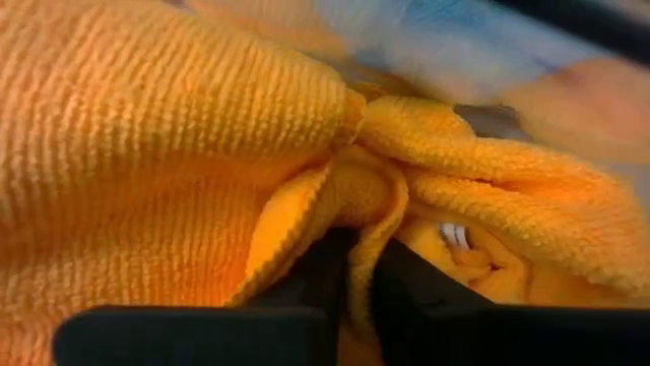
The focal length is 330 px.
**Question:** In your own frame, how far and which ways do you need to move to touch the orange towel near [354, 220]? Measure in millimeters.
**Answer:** 3 left, 16 up, 16 back

